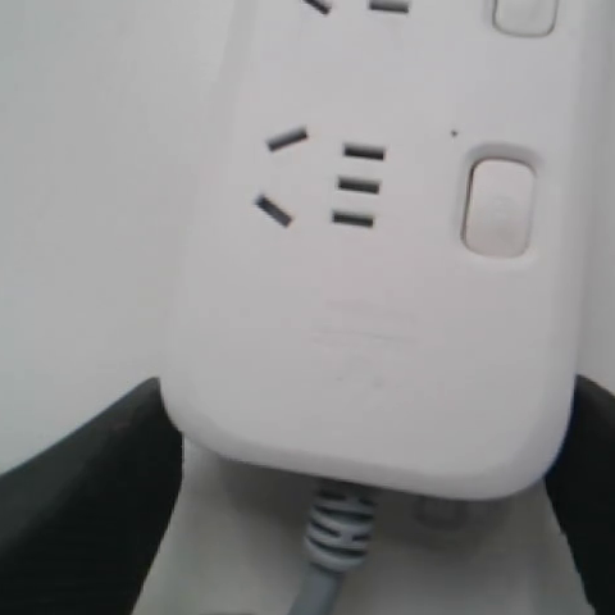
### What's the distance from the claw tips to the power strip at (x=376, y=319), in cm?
roughly 3.3 centimeters

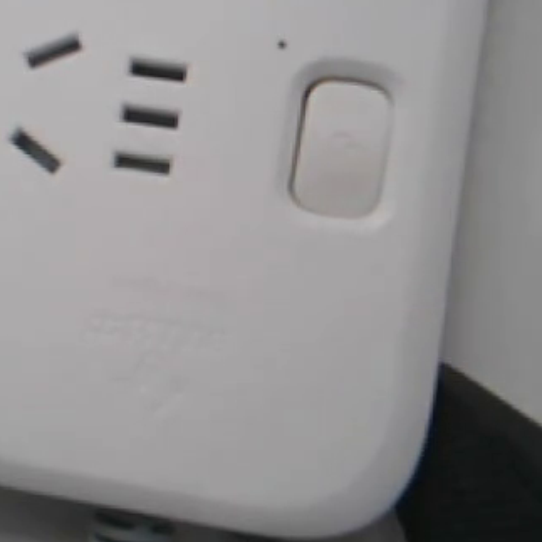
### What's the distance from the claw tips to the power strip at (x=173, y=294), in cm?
roughly 3.0 centimeters

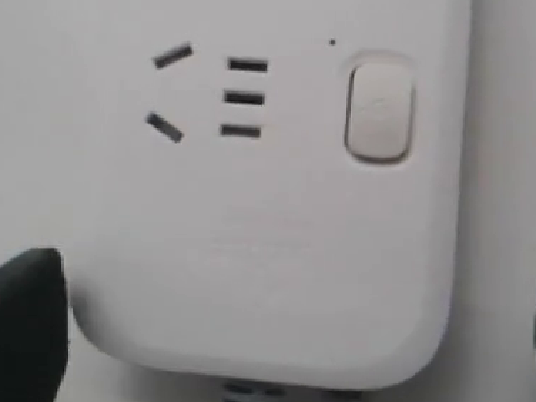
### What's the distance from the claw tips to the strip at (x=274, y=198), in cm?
roughly 2.3 centimeters

